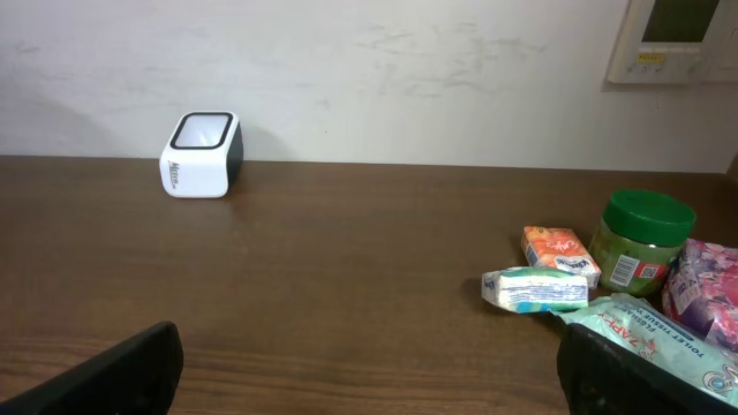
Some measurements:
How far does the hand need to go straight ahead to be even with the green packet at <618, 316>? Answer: about 15 centimeters
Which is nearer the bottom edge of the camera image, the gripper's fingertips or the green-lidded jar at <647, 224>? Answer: the gripper's fingertips
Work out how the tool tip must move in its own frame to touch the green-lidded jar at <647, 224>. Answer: right 24 centimeters; down 7 centimeters; forward 21 centimeters
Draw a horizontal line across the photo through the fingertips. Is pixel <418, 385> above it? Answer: no
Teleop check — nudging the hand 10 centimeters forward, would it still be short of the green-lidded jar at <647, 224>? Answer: yes
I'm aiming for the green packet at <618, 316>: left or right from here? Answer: right
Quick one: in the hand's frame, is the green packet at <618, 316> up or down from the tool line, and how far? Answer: down 12 centimeters
